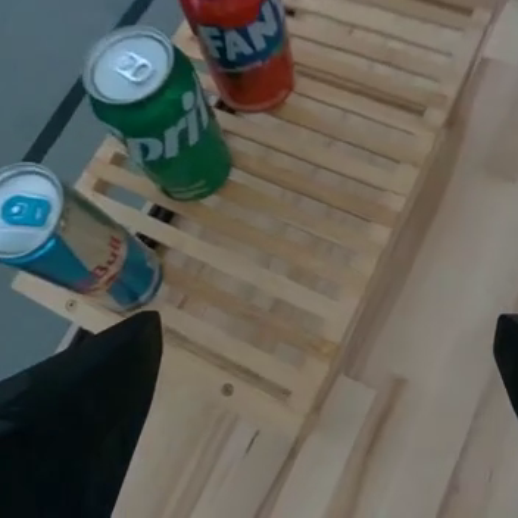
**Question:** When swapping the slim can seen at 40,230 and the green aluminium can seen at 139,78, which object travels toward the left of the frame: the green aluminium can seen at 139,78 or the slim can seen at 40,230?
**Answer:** The green aluminium can

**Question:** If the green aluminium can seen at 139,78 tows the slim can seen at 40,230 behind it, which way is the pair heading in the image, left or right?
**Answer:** Right

